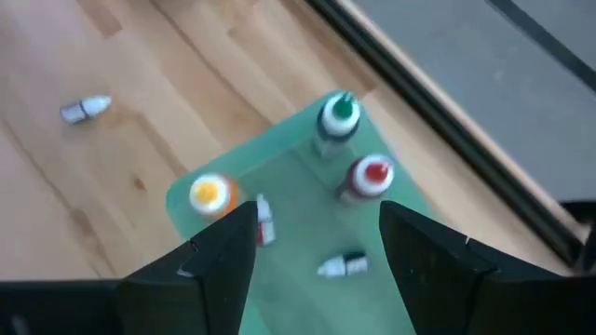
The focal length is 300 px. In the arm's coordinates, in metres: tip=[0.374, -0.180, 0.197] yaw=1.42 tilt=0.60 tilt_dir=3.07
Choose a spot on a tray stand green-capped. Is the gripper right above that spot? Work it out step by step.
Tray stand green-capped: pixel (337, 115)
Where the gripper would land: (316, 232)
Error right in the picture ≈ 0.016 m
Error up in the picture ≈ 0.084 m
Picture right, in the arm's axes = (cos(yaw), sin(yaw)) = (cos(1.42), sin(1.42)) = (0.150, 0.989)
Picture up, in the arm's axes = (-sin(yaw), cos(yaw)) = (-0.989, 0.150)
Move = error right × picture right + error up × picture up = 0.016 × (0.150, 0.989) + 0.084 × (-0.989, 0.150) = (-0.081, 0.028) m
Target = tip + move = (0.374, -0.180) + (-0.081, 0.028) = (0.293, -0.152) m
Length of the move = √((-0.081)² + 0.028²) = 0.086 m
Lined up (within 0.02 m)? 0.086 ≥ 0.02, so no
